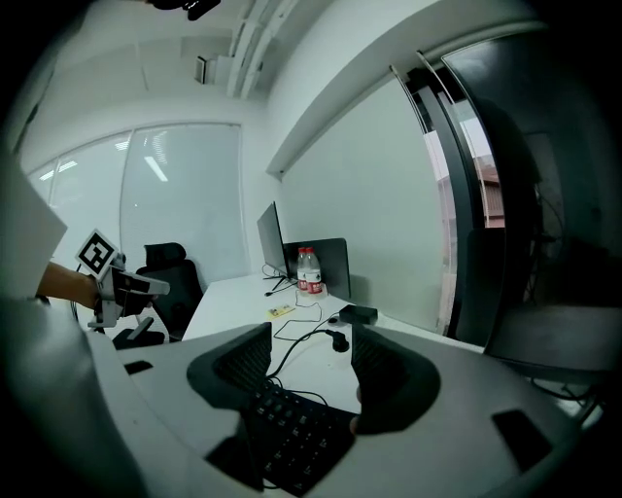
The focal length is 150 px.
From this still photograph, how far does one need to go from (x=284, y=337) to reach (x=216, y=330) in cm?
24.6

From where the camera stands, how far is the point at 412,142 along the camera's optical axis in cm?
39.4

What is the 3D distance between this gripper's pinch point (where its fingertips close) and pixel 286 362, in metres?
0.260

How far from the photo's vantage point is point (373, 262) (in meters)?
0.630

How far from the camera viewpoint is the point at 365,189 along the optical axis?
609mm

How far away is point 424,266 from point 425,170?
33.1cm

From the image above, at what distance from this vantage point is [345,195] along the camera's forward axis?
0.719 meters

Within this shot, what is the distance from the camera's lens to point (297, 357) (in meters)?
0.288

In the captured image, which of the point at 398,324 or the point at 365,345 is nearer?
the point at 365,345

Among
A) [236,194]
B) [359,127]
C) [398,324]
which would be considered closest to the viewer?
[398,324]

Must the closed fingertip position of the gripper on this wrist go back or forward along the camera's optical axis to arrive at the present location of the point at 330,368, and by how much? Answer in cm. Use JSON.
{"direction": "forward", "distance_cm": 14.1}

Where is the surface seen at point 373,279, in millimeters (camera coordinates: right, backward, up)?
(292, -638, -134)

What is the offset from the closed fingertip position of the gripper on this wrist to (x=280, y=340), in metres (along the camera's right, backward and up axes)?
(-0.073, -0.248, -0.190)

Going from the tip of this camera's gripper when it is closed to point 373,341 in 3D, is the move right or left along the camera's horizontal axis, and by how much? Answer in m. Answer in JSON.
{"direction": "right", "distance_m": 0.046}

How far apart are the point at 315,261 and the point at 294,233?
71.5cm

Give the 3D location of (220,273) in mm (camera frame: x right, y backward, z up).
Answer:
(-792, -1165, -204)

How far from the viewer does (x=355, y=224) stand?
0.694m

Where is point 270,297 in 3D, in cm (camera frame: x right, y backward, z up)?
(-19.4, -68.9, -22.9)

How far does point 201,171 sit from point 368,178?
4.517ft

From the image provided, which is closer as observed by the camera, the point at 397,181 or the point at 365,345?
the point at 365,345

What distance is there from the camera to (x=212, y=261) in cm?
113.1

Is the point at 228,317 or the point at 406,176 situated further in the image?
the point at 228,317

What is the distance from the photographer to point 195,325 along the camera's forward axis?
1.398 ft

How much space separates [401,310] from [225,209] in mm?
1461

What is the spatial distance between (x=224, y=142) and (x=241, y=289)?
140.4 cm

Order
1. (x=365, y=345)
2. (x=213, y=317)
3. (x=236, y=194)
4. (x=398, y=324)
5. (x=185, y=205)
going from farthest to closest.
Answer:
(x=236, y=194)
(x=185, y=205)
(x=213, y=317)
(x=398, y=324)
(x=365, y=345)

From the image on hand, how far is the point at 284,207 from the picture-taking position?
1.395m
